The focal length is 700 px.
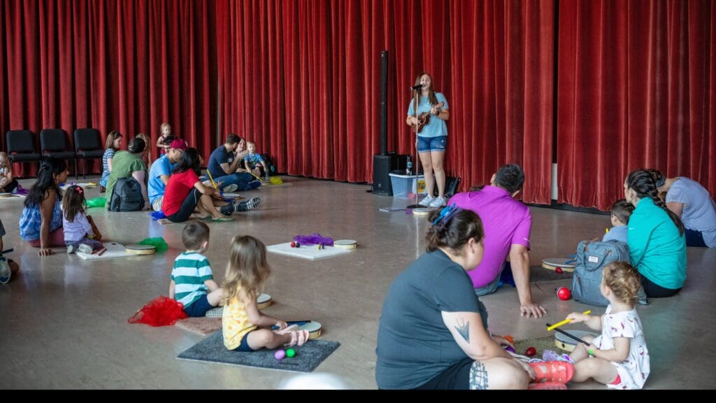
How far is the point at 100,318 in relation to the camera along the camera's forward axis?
152 inches

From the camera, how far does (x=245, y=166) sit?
37.6 ft

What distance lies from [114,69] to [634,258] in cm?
1056

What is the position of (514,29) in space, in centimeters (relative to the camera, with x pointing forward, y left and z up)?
(797, -179, 197)

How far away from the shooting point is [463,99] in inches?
341

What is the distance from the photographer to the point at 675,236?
159 inches

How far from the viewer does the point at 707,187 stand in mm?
6523

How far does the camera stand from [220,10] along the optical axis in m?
13.1

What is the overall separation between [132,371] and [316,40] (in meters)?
8.70

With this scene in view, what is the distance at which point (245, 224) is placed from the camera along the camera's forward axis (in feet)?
23.3

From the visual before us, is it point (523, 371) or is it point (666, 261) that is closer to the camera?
point (523, 371)

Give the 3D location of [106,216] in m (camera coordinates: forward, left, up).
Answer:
(7.66, 2.76, -0.16)

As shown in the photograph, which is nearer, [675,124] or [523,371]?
[523,371]

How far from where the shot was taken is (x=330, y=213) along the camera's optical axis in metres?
7.82

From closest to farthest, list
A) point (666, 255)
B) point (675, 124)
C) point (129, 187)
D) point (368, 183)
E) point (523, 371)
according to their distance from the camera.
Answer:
point (523, 371), point (666, 255), point (675, 124), point (129, 187), point (368, 183)

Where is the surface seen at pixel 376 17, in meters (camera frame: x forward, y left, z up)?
(9.88, -0.26, 2.61)

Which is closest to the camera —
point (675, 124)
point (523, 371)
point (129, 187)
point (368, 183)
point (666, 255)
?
point (523, 371)

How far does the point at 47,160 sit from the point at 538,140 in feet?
16.7

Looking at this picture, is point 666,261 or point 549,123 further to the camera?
point 549,123

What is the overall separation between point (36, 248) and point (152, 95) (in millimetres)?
7266

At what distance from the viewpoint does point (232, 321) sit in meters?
3.29

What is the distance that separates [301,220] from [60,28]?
23.3ft

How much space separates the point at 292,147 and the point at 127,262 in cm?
676
